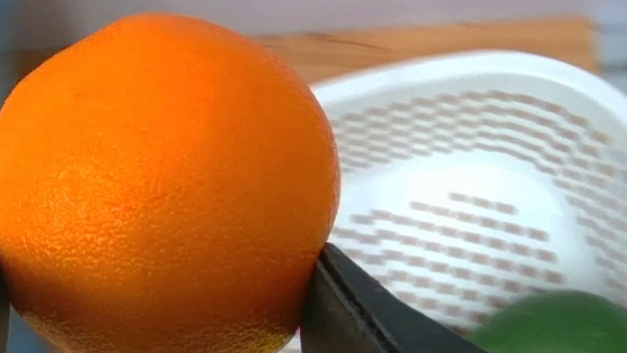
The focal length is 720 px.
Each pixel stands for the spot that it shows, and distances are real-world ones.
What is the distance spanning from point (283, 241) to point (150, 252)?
0.076 feet

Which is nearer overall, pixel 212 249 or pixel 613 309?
pixel 212 249

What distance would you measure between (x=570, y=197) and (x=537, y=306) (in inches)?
2.79

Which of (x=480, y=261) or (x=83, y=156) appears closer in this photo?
(x=83, y=156)

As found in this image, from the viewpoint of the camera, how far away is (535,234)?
411mm

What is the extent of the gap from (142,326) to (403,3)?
0.360m

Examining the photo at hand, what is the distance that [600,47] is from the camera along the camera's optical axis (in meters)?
0.463

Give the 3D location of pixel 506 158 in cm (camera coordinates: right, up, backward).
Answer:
(9.9, 1.0, -41.5)

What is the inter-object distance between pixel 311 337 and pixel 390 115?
0.867 feet

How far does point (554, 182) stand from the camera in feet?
1.314

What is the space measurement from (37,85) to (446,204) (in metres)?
0.325

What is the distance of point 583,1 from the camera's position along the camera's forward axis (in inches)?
17.86

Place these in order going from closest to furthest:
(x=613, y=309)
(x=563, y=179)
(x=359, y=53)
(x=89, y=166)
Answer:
(x=89, y=166) → (x=613, y=309) → (x=563, y=179) → (x=359, y=53)

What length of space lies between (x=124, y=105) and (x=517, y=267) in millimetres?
328

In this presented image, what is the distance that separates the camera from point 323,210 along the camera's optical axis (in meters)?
0.129

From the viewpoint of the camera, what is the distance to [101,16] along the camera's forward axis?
42.7 cm

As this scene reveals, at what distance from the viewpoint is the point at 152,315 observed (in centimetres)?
11.4

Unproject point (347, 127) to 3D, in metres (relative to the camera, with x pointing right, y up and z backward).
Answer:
(0.016, 0.025, -0.384)

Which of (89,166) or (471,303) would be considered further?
(471,303)

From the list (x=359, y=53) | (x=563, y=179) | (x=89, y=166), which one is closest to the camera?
(x=89, y=166)

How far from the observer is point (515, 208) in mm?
417

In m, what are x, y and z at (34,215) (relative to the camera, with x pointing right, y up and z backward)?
(-0.045, -0.006, -0.112)

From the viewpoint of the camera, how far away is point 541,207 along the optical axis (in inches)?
16.31
